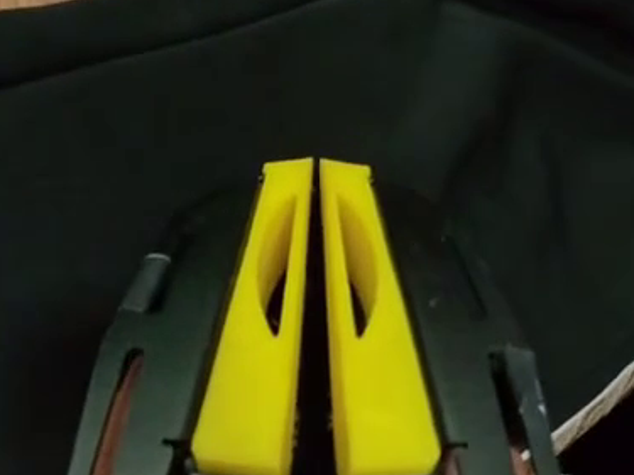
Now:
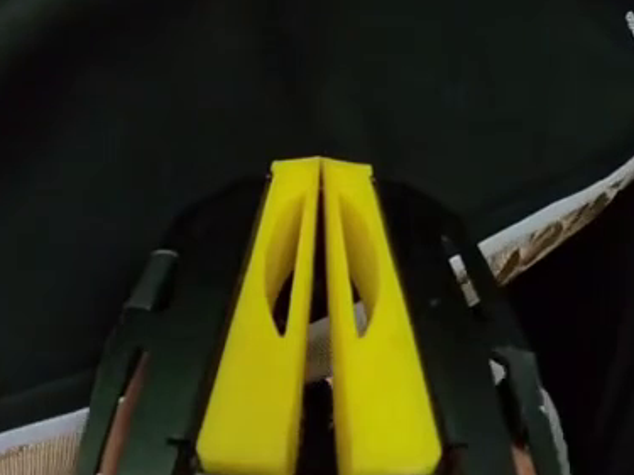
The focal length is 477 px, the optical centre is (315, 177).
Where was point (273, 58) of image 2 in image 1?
[496, 278]
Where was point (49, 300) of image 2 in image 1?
out of view
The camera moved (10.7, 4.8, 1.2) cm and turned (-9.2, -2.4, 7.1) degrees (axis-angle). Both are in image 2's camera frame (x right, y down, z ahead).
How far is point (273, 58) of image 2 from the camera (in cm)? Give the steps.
Match in image 1: (496, 278)
Lens distortion: too large to triangulate
Depth by eye ≈ 18.5 cm
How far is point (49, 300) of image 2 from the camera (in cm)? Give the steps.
Match in image 1: out of view, so can't triangulate
Depth by eye ≈ 13.4 cm
